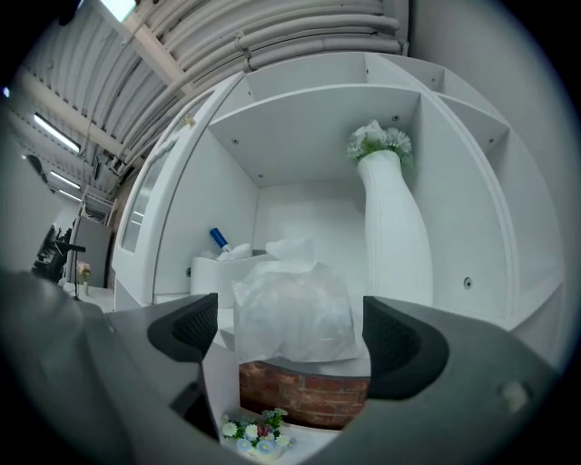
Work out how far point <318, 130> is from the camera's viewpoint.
0.217 m.
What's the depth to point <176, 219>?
0.169 m.
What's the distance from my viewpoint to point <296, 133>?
0.227 m.
